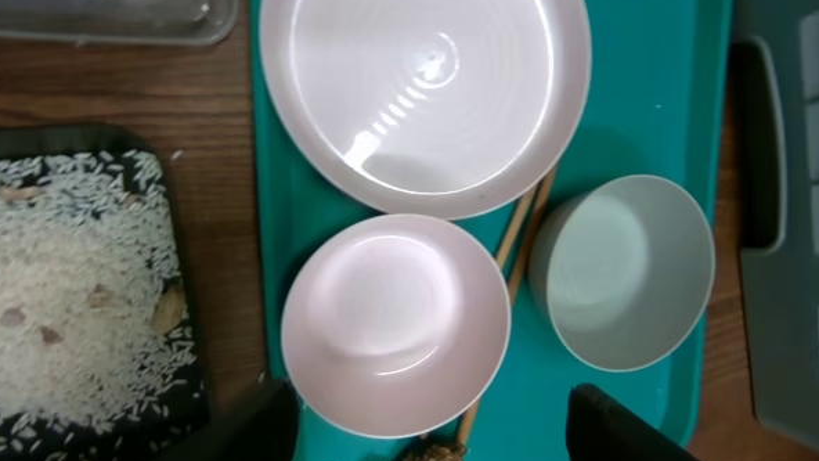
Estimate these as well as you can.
Before grasping the teal tray @ (648, 87), does the gripper need to go left? Answer: No.
How distant is the chopsticks @ (515, 233) from the gripper fingertips in inches? A rough figure will do. Answer in a sentence. Answer: The distance from the fingertips to the chopsticks @ (515, 233) is 8 in.
Is the grey bowl @ (630, 269) right of the gripper or left of it? Answer in a sentence. Answer: With respect to the fingers, the grey bowl @ (630, 269) is located on the right.
State the lateral offset of the pink bowl @ (393, 324) with respect to the gripper tips. Give it in inches. A rough figure will do. Answer in a sentence. Answer: The lateral shift required before the jaws line up with the pink bowl @ (393, 324) is 1 in left.
In this picture, how far from the camera is the grey bowl @ (630, 269) in inches? A rough figure will do. Answer in a sentence. Answer: The grey bowl @ (630, 269) lies at roughly 13 in from the camera.
